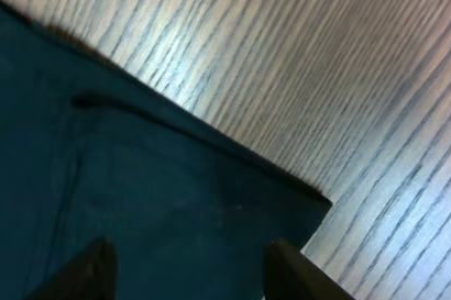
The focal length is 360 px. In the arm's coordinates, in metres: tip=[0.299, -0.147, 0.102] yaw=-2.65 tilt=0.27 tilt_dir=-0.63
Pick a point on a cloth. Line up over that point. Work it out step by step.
Cloth: pixel (19, 155)
Going straight down, the gripper lands at: (212, 152)
Offset right in the picture ≈ -0.121 m
Offset up in the picture ≈ -0.008 m
Picture right, in the arm's axes = (cos(yaw), sin(yaw)) = (cos(-2.65), sin(-2.65)) = (-0.882, -0.472)
Picture up, in the arm's axes = (-sin(yaw), cos(yaw)) = (0.472, -0.882)
Move = offset right × picture right + offset up × picture up = -0.121 × (-0.882, -0.472) + (-0.008) × (0.472, -0.882) = (0.103, 0.064) m
Goal = tip + move = (0.299, -0.147) + (0.103, 0.064) = (0.402, -0.083) m
Distance to move = √(0.103² + 0.064²) = 0.121 m
Lined up to begin with (within 0.02 m)? 0.121 ≥ 0.02, so no
